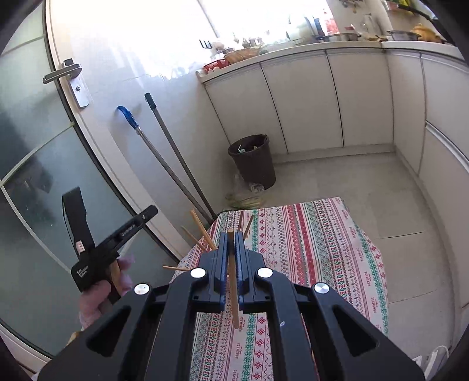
1. would the dark bin be more than 0.14 meters across
Return JSON.
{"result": true}
2. nearer the camera? the dark bin or the striped cloth
Return JSON.
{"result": "striped cloth"}
3. What's the camera depth reading for the wooden chopstick at x=201, y=228? (Unit: metres) Return JSON.
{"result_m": 0.43}
